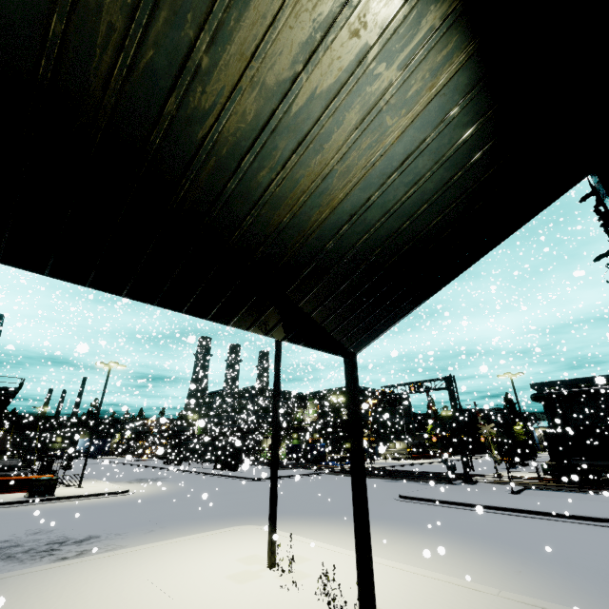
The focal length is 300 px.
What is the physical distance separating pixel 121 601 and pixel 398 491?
21648 millimetres

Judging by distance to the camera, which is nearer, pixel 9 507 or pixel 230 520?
pixel 230 520

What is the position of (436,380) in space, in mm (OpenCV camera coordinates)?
(13059, 7496, 30172)

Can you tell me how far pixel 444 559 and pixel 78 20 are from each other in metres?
14.1

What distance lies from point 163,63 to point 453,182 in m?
4.29

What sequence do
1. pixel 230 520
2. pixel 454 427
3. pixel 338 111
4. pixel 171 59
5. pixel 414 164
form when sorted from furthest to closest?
pixel 454 427, pixel 230 520, pixel 414 164, pixel 338 111, pixel 171 59

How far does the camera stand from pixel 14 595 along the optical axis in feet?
22.8

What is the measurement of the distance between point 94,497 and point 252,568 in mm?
19464

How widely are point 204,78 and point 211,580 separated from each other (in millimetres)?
10344

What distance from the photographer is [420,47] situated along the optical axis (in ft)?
11.2

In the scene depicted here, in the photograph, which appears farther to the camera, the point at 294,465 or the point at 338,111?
the point at 294,465

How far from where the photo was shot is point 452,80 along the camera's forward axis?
3777 millimetres

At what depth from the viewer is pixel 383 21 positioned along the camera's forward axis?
316 cm

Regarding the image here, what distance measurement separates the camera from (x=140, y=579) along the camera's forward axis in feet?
25.2

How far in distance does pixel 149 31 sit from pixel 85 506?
24461mm

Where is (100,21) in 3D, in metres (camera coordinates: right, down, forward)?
(-1.76, -2.44, 2.62)

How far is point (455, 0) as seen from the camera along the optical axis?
320 cm

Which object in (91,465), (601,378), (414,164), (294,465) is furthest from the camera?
(91,465)

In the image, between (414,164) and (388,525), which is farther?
(388,525)

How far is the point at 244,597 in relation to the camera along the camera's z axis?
677cm

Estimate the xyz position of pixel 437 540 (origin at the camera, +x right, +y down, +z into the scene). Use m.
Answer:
(5.01, 8.92, 11.49)

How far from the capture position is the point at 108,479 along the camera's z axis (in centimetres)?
3309

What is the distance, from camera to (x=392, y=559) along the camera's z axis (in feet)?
31.6
